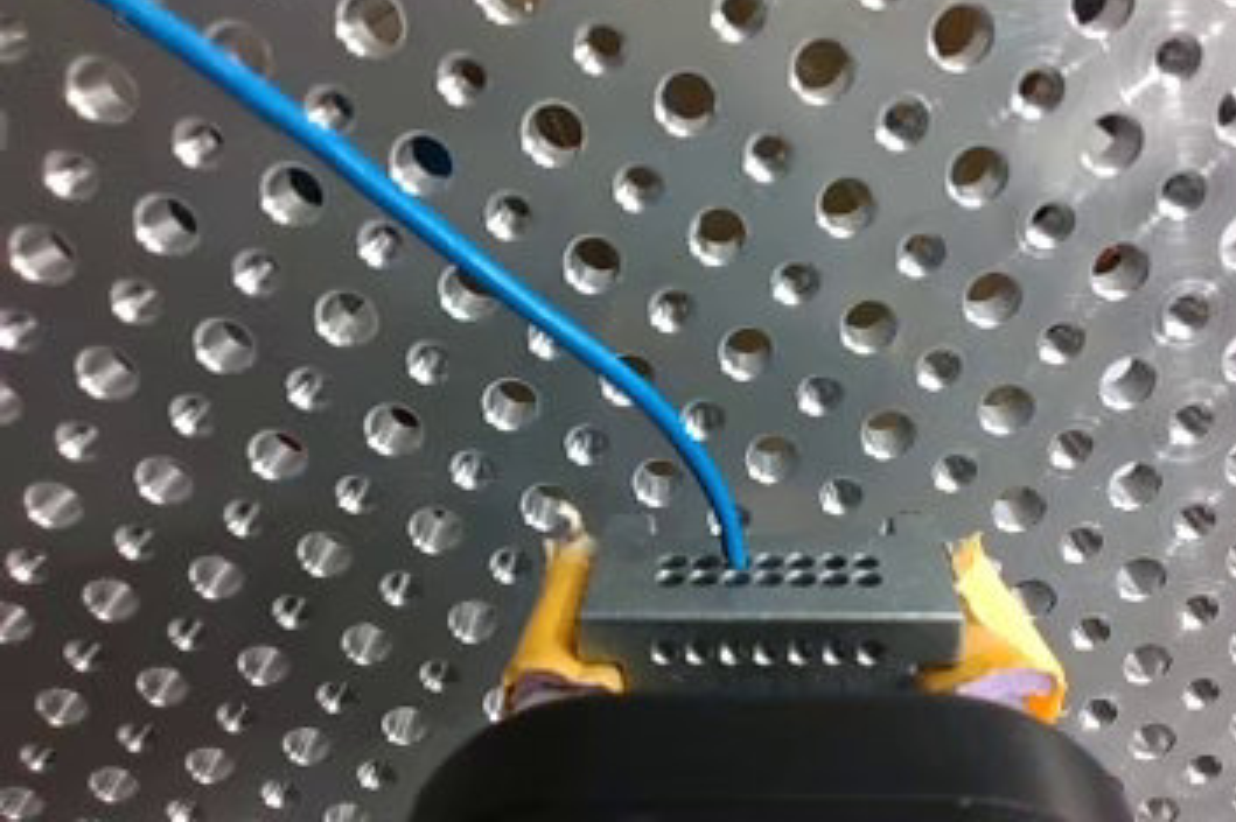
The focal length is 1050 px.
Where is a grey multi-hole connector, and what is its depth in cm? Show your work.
Pixel: (838, 617)
Endpoints: (582, 605), (957, 605)
Size in pixels = 957 - 582 = 375 px
Physical size ≈ 4.1 cm
Distance = focal length * physical size / size in pixels = 1050 * 4.1 / 375 = 11.5 cm
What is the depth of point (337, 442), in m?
0.176
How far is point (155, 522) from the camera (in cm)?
18.1
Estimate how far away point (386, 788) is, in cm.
21.0
